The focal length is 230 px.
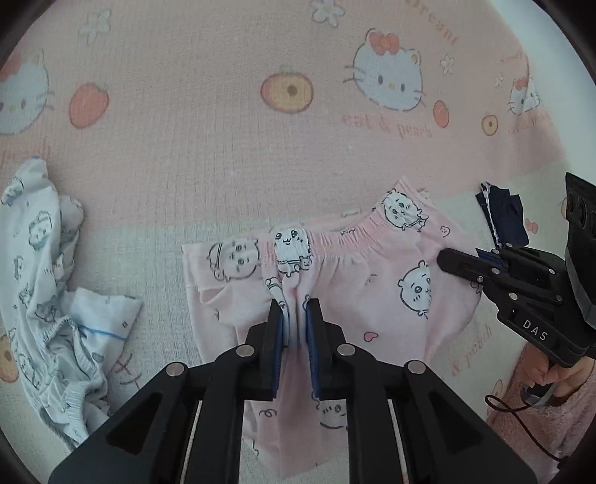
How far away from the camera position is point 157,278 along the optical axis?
0.580 ft

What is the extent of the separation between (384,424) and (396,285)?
0.446ft

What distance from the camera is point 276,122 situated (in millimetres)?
252

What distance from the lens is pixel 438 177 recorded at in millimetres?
326

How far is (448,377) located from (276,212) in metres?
0.301

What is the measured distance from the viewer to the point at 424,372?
0.063 metres

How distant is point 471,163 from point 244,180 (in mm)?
486

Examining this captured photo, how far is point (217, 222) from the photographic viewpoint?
213 millimetres

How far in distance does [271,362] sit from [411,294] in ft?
0.438

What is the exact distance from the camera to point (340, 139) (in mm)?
276

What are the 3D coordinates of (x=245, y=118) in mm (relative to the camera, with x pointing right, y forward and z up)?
(-59, 241, 153)

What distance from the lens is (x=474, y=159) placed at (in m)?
0.382

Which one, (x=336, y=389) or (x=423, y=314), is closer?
(x=336, y=389)

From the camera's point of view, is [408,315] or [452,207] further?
[452,207]

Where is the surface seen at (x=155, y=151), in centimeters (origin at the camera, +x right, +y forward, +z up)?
(-16.1, 21.3, 11.0)

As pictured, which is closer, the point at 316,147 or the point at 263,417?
the point at 263,417

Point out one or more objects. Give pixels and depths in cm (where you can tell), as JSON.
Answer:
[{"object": "pink Hello Kitty blanket", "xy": [224, 130], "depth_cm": 23.5}, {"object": "small dark navy garment", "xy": [503, 220]}]

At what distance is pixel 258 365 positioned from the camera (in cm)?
7.7
